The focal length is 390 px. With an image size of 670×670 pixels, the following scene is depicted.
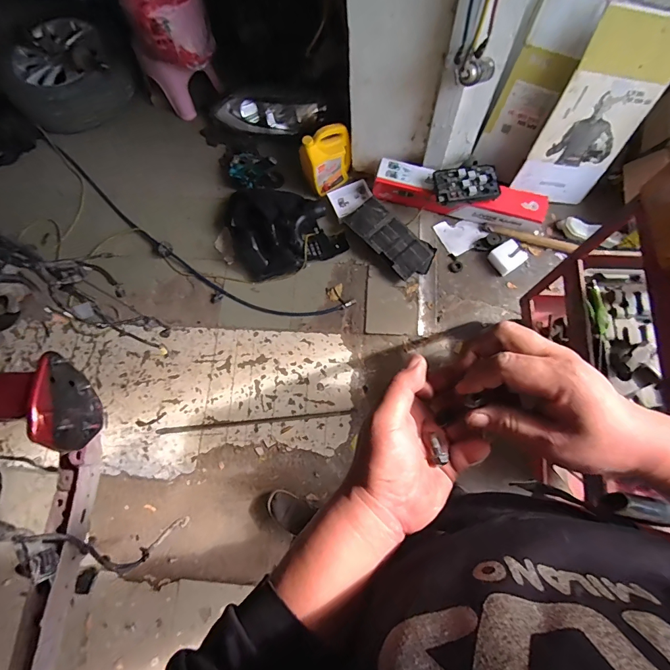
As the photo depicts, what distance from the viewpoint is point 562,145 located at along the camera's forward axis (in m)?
1.421

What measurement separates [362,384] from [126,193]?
138.4cm

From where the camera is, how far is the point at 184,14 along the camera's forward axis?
1.460 meters

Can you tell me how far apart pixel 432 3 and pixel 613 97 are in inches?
28.05

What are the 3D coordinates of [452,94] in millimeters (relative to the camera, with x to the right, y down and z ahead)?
(384, -786, 1267)

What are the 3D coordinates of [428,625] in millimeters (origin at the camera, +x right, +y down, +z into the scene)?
(52, 162, 216)

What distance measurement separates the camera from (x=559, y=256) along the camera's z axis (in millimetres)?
1570

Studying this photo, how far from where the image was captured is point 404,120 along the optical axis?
4.679ft

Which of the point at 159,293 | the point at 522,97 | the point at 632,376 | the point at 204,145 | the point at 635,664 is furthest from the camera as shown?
the point at 204,145

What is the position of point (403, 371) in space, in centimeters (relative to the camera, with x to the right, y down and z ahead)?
(5.8, 3.1, 32.8)

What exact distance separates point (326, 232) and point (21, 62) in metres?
1.611

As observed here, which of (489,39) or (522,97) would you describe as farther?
(522,97)

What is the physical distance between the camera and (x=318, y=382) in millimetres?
1489

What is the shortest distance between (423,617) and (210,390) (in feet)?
4.558

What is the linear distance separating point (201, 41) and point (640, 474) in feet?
6.478

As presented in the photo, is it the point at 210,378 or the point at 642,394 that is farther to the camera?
the point at 210,378

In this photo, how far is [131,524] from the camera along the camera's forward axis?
1.379 m

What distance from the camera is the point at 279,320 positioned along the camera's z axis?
1.561 m

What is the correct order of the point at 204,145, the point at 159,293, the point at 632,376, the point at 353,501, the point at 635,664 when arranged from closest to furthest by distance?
the point at 635,664 → the point at 353,501 → the point at 632,376 → the point at 159,293 → the point at 204,145

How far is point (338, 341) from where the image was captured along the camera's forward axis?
1.527 meters

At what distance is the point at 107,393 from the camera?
1.509 m

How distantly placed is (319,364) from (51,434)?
101.2cm

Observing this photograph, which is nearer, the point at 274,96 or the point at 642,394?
the point at 642,394
